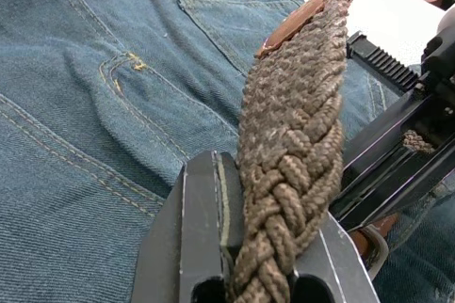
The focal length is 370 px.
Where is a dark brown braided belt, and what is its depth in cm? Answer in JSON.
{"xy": [289, 166], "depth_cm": 6.1}
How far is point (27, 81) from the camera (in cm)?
21.5
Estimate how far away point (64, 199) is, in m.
0.170
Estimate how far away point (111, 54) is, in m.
0.257
